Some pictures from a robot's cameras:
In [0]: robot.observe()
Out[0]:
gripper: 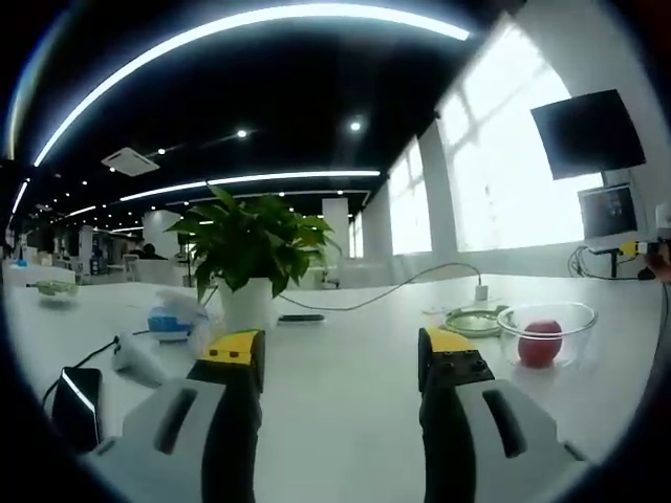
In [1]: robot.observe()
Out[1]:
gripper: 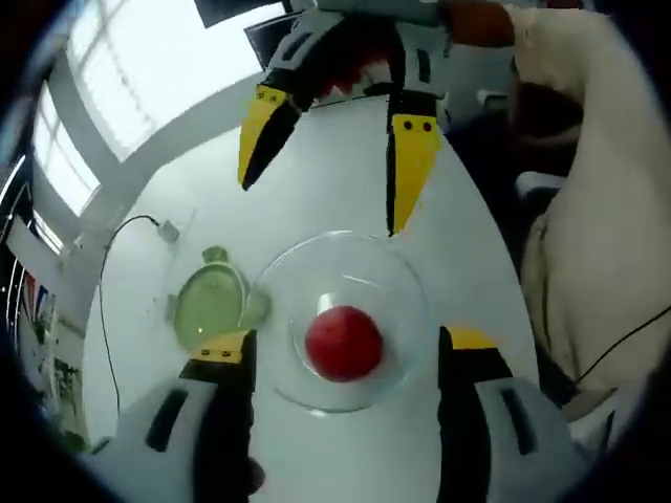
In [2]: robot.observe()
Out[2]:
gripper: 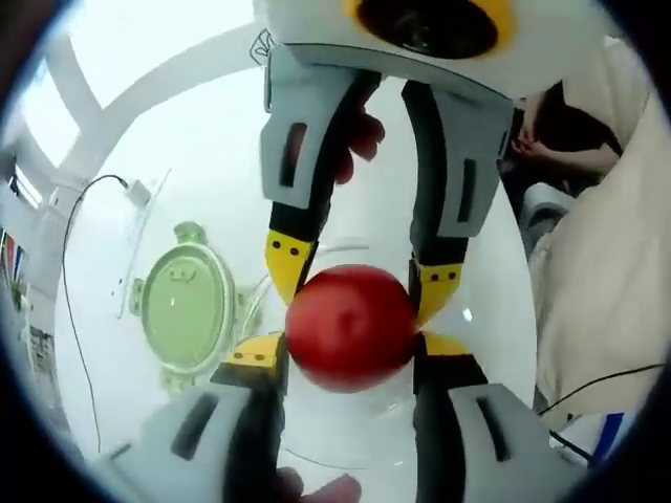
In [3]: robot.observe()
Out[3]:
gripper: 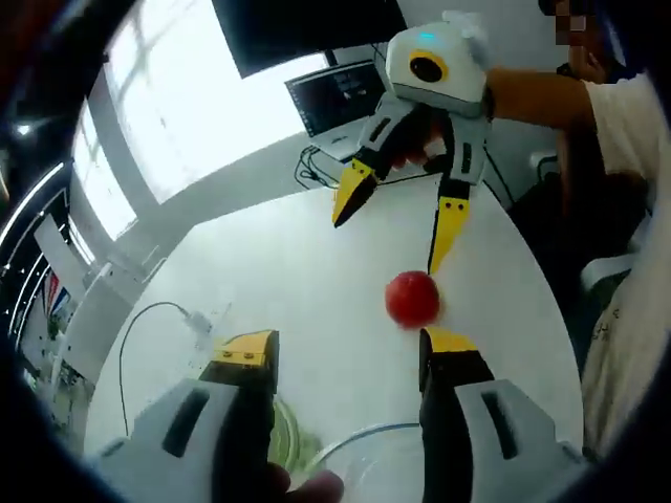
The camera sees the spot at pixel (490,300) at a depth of 23.7 cm.
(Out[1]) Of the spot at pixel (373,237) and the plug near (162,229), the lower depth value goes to the spot at pixel (373,237).
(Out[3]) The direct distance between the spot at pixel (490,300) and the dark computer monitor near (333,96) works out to 75.8 cm.
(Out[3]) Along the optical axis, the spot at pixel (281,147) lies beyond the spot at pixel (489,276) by 82.5 cm.
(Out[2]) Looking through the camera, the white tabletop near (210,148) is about 32.0 cm away.
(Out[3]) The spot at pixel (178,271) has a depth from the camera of 61.5 cm.
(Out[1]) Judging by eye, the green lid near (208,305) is 27.5 cm from the camera.
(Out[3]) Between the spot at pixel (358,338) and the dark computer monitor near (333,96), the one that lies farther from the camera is the dark computer monitor near (333,96).
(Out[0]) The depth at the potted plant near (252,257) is 38.4 cm.
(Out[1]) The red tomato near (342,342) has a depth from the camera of 16.4 cm.
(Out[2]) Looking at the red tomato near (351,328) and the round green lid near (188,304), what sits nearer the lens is the red tomato.
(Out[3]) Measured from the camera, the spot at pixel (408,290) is 24.4 cm away.
